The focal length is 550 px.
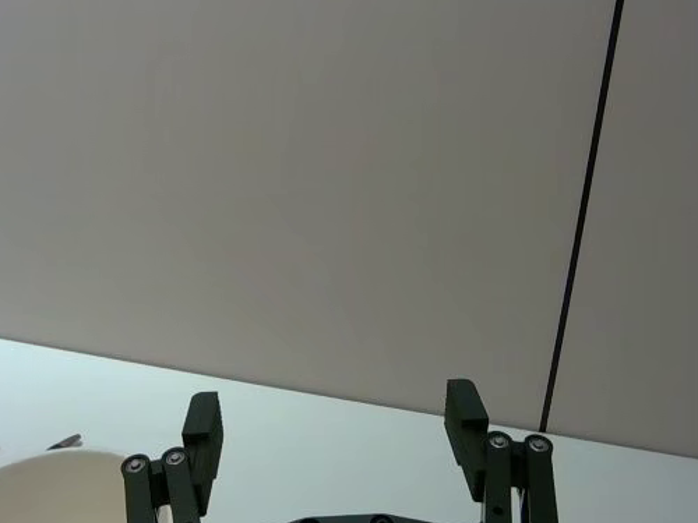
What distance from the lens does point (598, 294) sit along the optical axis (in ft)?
1.198

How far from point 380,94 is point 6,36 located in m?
0.289

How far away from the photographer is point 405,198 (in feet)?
1.216

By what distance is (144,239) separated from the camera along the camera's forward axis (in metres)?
0.435

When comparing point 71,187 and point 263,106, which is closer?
point 263,106

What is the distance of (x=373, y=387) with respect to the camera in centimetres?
43.7

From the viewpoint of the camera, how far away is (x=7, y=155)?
17.10 inches

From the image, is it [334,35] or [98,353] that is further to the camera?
[98,353]

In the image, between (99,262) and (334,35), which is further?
(99,262)

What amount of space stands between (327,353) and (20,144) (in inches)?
11.84

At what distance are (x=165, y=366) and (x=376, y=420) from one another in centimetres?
19.3

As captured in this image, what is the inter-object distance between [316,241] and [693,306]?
24.7 centimetres

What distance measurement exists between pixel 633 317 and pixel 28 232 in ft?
1.558

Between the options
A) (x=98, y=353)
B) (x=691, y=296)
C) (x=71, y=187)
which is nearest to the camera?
(x=691, y=296)

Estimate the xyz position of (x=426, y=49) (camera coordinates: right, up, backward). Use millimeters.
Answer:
(47, 128, -330)

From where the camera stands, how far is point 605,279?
0.360m

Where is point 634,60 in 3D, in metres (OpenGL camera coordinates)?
(0.158, 0.112, -0.307)

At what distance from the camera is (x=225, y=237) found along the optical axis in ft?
1.366

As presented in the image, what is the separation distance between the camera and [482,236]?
369 millimetres

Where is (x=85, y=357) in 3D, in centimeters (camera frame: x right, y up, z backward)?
(-23.3, -8.5, -47.7)

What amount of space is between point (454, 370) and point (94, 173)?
317 mm

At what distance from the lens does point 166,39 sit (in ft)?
1.198

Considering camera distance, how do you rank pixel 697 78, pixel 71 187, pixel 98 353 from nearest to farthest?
pixel 697 78
pixel 71 187
pixel 98 353
